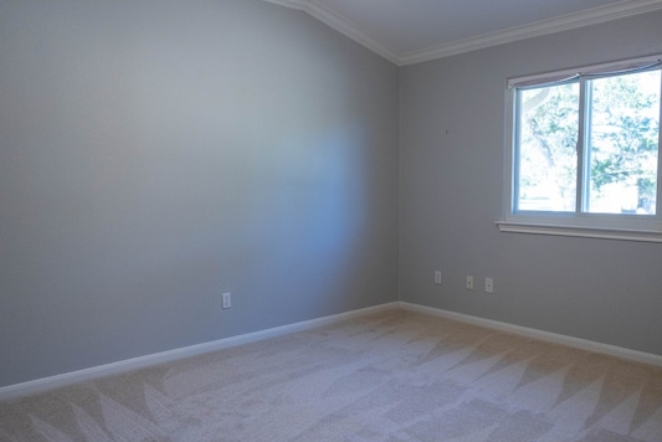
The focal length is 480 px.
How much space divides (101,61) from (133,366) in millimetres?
2062

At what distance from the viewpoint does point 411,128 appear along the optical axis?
4.94 meters

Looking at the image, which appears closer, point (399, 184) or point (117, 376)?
point (117, 376)

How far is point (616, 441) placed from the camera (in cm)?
244

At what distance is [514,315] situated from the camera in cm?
424

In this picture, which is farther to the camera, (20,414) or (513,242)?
(513,242)

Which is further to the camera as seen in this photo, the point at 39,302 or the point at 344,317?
the point at 344,317

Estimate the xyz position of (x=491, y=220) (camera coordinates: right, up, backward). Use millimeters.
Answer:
(1438, 6, -4365)

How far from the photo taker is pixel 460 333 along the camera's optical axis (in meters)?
4.21

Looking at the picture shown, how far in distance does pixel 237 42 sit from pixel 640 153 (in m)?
3.12

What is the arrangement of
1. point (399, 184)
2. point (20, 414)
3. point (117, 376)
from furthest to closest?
point (399, 184) > point (117, 376) > point (20, 414)

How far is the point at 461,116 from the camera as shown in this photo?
452 centimetres

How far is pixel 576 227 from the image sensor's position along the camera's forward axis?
12.6ft

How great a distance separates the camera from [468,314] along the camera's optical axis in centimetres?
456

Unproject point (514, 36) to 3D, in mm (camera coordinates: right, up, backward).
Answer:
(1547, 1554, -4101)

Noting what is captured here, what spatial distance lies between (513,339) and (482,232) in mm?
969

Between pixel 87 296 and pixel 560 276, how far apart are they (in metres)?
3.55

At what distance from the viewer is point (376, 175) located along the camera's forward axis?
4847 millimetres

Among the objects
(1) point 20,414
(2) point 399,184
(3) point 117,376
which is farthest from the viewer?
(2) point 399,184

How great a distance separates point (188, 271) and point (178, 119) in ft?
3.66

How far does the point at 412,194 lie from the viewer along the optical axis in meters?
4.97

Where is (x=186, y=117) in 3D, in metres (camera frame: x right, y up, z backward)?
(-1.06, 0.76, -3.51)

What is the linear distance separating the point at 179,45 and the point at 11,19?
104 centimetres
